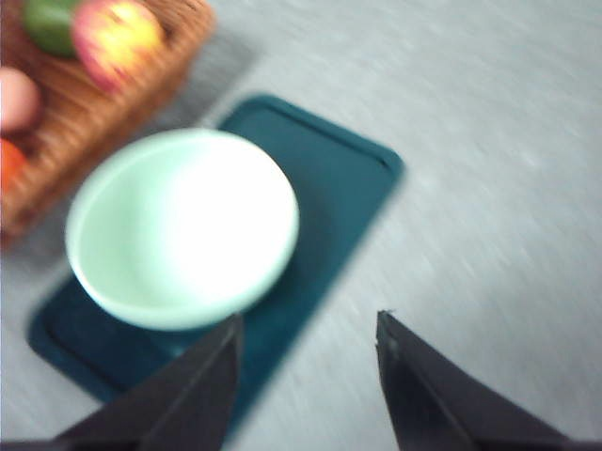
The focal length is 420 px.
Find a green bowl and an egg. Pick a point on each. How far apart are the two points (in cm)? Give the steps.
Green bowl: at (182, 225), depth ≈ 31.3 cm
Egg: at (22, 96), depth ≈ 33.9 cm
Offset across the image ≈ 17.0 cm
Depth offset = 33.9 − 31.3 = 2.6 cm
Total distance = √(offset across the image² + depth offset²) = √(17.0² + 2.6²) = 17.2 cm
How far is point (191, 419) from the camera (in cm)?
8.2
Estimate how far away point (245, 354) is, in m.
0.277
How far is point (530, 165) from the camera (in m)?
0.350
